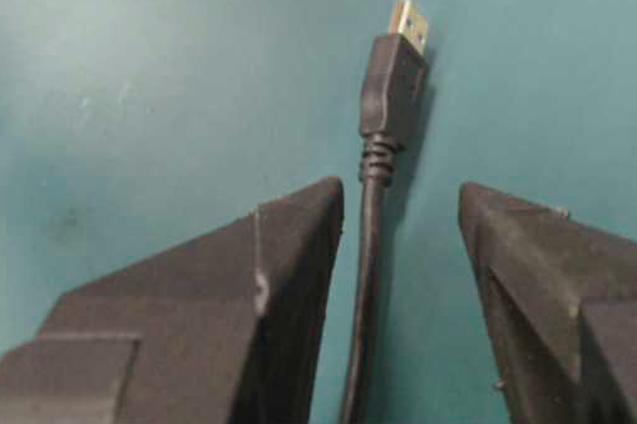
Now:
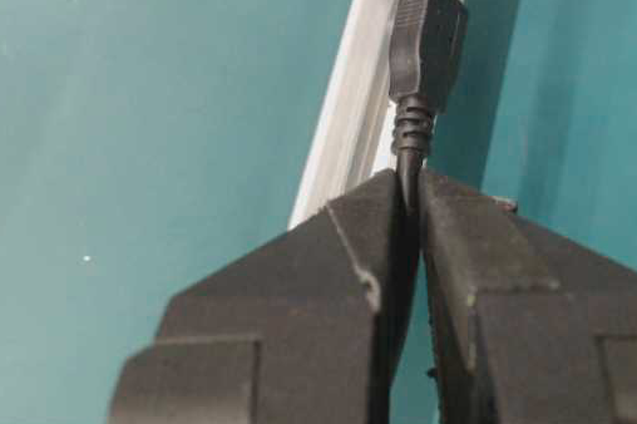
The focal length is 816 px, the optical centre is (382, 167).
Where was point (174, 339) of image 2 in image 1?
on the gripper
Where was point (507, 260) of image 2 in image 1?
on the gripper
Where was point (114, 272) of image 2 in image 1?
out of view
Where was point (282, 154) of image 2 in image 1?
out of view
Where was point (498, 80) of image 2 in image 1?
out of view
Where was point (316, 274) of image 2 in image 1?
on the gripper
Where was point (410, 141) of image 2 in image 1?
moved
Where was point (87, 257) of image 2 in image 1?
out of view
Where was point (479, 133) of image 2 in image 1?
out of view
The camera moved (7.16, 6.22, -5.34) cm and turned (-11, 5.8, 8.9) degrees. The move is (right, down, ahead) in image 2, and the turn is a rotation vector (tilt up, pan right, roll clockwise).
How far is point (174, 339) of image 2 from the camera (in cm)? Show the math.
In image 1: it moves with the camera, so can't triangulate
Estimated depth ≈ 7.4 cm
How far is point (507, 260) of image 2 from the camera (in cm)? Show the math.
In image 1: it moves with the camera, so can't triangulate
Estimated depth ≈ 9.3 cm
